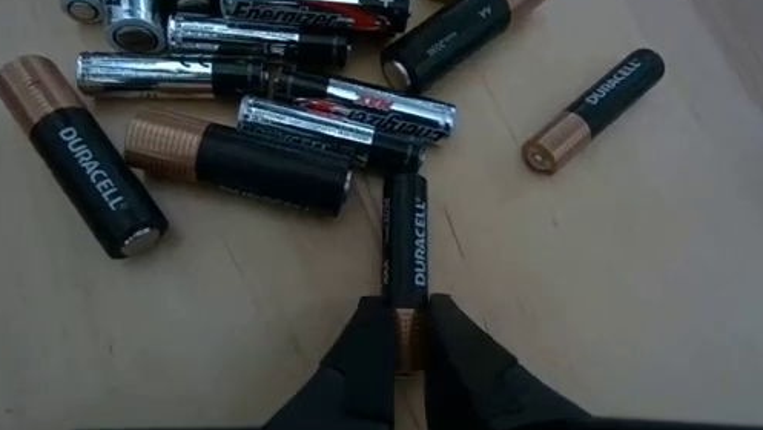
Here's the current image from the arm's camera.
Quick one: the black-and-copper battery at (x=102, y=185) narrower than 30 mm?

yes

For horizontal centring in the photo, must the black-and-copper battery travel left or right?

right

